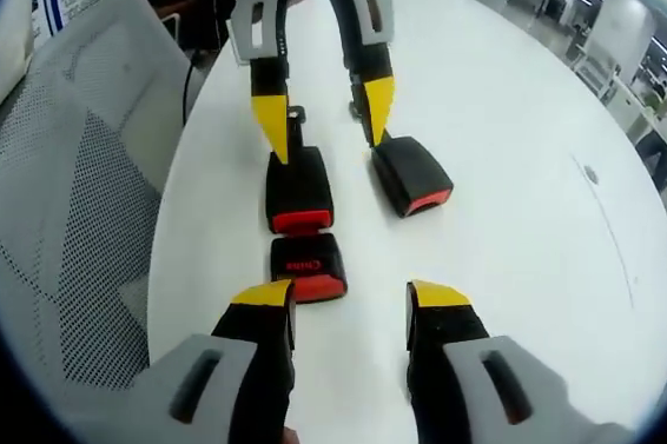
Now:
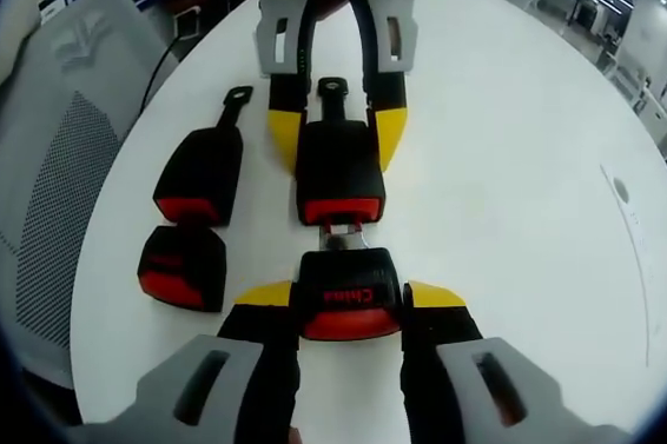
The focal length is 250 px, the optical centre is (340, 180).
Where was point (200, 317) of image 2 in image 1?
[323, 305]
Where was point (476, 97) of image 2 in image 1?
[477, 110]
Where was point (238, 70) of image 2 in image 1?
hidden
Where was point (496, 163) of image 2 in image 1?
[499, 163]
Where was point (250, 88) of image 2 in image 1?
[302, 106]
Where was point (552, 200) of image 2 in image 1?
[539, 188]
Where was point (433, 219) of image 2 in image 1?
[466, 207]
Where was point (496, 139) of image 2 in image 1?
[496, 145]
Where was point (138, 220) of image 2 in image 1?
[226, 234]
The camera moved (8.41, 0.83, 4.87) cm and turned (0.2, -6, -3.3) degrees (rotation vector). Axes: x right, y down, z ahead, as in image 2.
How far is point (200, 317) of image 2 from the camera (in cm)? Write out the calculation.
In image 1: (323, 305)
Lens distortion: too large to triangulate
Depth by eye ≈ 11.7 cm
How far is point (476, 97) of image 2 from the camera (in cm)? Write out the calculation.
In image 1: (477, 110)
Lens distortion: too large to triangulate
Depth by eye ≈ 25.8 cm
